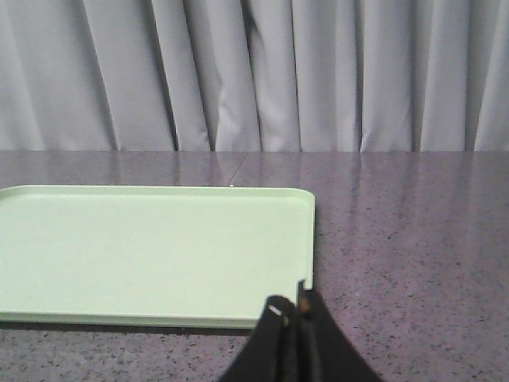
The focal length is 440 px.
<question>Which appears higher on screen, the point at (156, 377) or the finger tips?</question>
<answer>The finger tips</answer>
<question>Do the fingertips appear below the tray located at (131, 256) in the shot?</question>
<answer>Yes</answer>
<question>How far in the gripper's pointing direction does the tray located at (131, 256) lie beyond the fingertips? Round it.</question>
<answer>24 cm</answer>
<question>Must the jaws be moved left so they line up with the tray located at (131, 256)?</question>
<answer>Yes</answer>
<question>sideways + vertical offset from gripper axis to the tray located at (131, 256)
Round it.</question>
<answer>Left by 14 cm, then down by 10 cm</answer>
